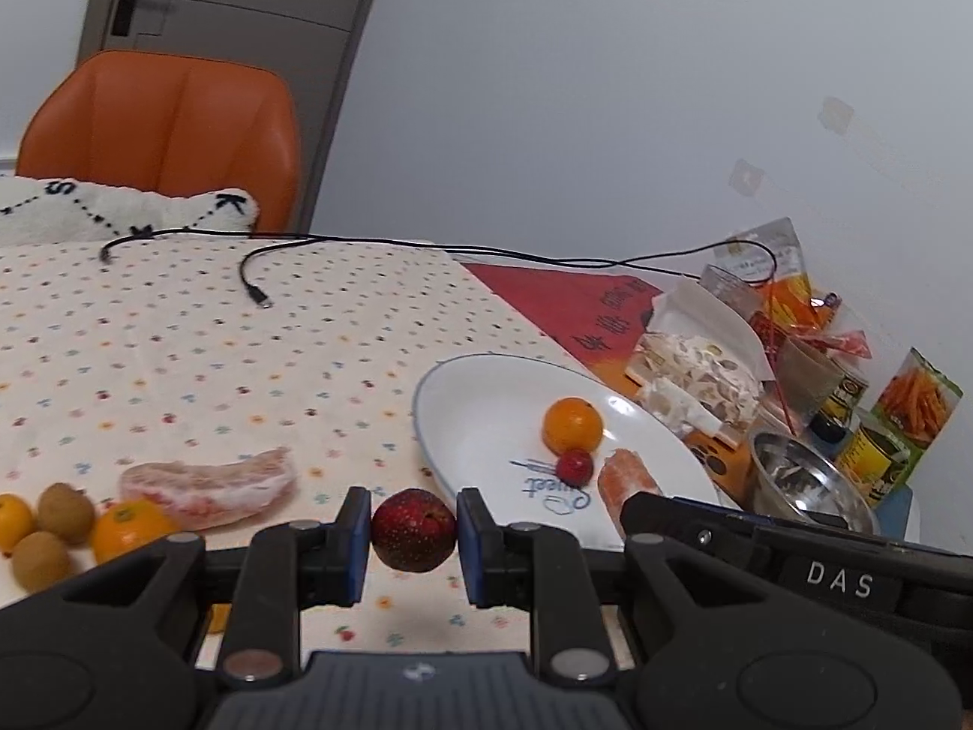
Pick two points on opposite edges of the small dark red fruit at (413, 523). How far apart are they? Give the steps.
Physical span ≈ 2.2 cm
Edge pixels: (413, 488), (413, 572)
Apparent span = 572 - 488 = 84 px
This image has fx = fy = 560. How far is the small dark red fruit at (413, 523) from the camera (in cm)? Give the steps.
Depth = focal length · physical span / apparent span = 560 · 2.2 / 84 = 14.7 cm
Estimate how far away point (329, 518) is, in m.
0.269
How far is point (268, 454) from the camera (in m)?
0.280
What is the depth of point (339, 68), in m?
1.637
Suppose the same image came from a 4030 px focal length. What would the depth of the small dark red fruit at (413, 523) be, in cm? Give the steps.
Depth = focal length · physical span / apparent span = 4030 · 2.2 / 84 = 105.5 cm
